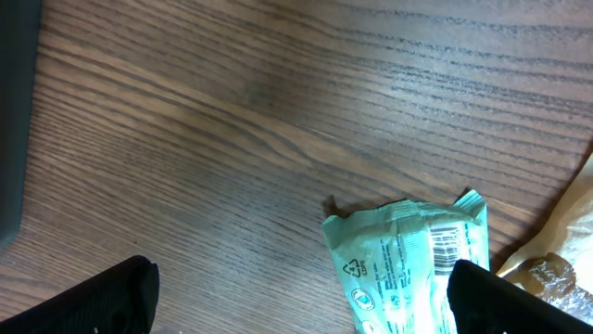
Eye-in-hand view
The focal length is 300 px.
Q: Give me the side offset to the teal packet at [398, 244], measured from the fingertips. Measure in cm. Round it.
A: Maybe 5 cm to the right.
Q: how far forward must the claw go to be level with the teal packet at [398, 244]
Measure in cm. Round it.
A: 4 cm ahead.
